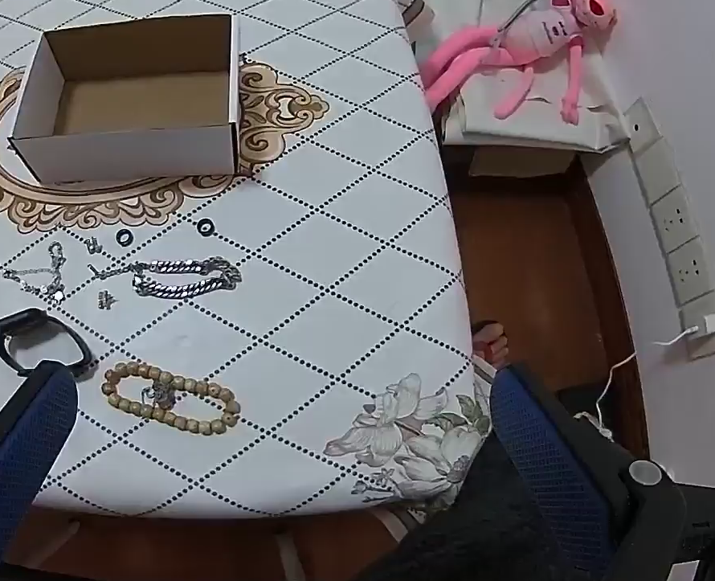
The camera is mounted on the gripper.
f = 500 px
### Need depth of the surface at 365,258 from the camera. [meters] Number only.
0.382

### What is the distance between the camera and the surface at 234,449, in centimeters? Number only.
32.4

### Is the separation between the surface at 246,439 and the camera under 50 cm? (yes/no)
yes

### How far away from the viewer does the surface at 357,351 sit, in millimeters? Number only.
360

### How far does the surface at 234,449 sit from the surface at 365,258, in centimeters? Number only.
17.2

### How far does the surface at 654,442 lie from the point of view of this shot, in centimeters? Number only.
75.5

